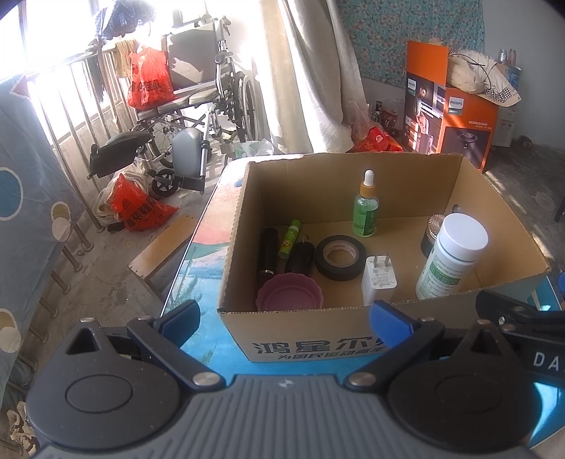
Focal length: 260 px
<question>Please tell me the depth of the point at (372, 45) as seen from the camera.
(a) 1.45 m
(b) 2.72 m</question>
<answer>(a)</answer>
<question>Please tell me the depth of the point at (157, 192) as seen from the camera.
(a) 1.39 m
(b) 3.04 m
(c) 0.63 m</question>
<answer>(a)</answer>
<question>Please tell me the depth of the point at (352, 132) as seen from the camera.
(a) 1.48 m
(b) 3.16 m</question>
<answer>(a)</answer>
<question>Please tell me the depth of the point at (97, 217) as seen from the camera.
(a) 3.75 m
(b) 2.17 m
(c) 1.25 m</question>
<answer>(c)</answer>
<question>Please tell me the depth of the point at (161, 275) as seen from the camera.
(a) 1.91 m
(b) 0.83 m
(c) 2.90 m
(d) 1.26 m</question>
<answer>(b)</answer>
